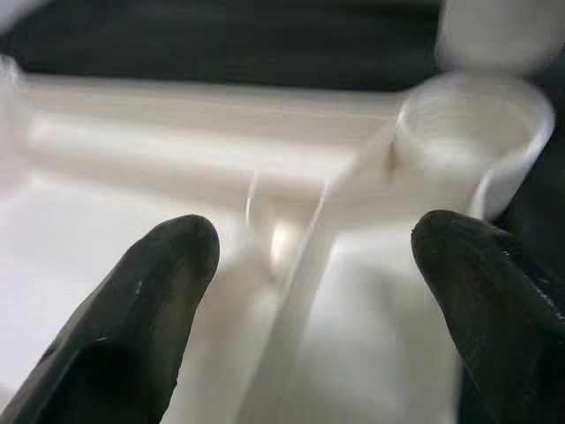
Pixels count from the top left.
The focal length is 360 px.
the surface at x=327, y=401 camera range (inches):
5
the surface at x=274, y=288 camera range (inches):
6
the surface at x=464, y=272 camera range (inches):
3
